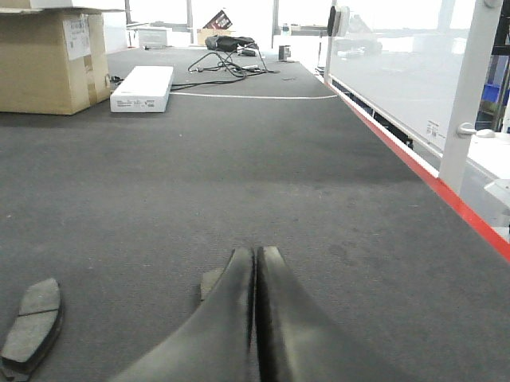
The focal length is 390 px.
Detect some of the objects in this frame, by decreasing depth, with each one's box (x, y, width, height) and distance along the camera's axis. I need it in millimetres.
black cable: [172, 43, 108, 47]; 1859 mm
white box: [110, 66, 64, 46]; 1093 mm
brown cardboard box: [0, 10, 110, 105]; 961 mm
white framed clear panel: [331, 0, 145, 153]; 931 mm
gray brake pad: [0, 279, 62, 103]; 334 mm

